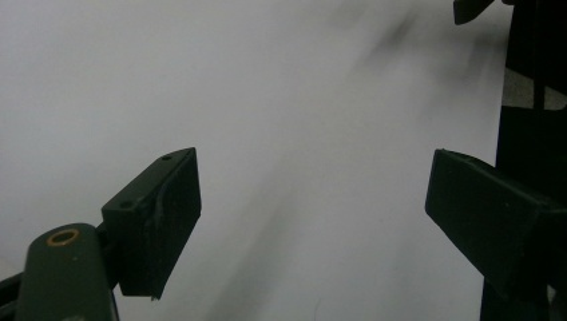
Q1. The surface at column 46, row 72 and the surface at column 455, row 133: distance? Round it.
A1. about 32 centimeters

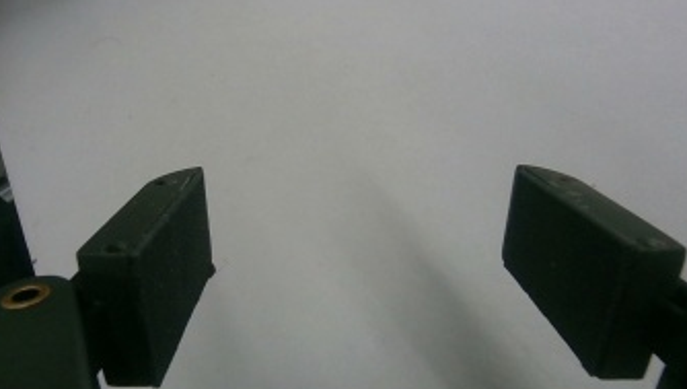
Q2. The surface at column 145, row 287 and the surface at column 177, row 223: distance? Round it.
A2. about 2 centimeters

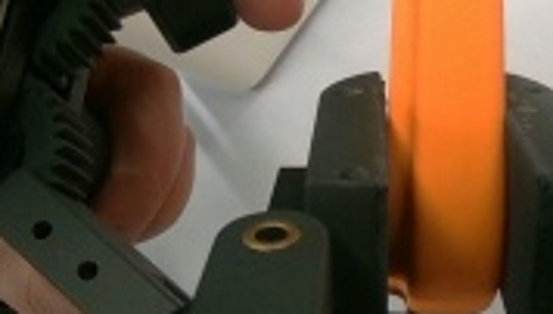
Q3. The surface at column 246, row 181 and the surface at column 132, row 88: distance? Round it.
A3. about 17 centimeters

